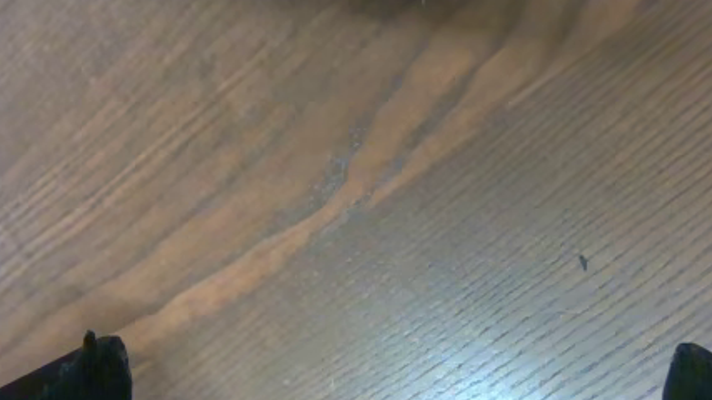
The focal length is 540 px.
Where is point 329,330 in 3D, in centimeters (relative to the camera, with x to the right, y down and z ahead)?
(-1.2, 6.1, 25.7)

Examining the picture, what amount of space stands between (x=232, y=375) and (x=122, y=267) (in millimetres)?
79

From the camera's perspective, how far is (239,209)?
26.5cm

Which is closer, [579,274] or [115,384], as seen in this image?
[115,384]

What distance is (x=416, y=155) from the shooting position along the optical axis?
0.24 meters

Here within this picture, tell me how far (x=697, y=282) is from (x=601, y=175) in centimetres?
5.9

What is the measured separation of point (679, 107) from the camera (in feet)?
0.69

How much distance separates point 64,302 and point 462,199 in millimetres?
215

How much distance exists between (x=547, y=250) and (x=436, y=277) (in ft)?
0.17

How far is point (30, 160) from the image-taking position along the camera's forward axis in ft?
0.96

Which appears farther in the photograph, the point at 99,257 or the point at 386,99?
the point at 99,257

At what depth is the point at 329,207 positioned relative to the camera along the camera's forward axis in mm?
252

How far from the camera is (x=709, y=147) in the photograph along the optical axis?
0.21 m

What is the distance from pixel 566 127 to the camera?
22.2 cm

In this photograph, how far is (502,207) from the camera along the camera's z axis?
0.23 metres

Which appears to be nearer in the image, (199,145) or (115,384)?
(115,384)

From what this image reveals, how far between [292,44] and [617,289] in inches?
7.09

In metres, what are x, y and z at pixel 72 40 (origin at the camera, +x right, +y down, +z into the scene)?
(-0.143, -0.081, 0.282)

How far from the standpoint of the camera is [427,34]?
0.23 m

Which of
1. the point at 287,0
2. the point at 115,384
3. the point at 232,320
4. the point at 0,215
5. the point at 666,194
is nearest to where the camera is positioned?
the point at 115,384

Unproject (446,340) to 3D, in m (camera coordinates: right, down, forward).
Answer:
(0.041, 0.063, 0.243)

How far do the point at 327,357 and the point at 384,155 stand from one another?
0.324ft

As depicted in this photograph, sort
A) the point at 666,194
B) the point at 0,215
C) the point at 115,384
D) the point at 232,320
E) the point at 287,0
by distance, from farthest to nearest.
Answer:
the point at 0,215
the point at 232,320
the point at 287,0
the point at 666,194
the point at 115,384
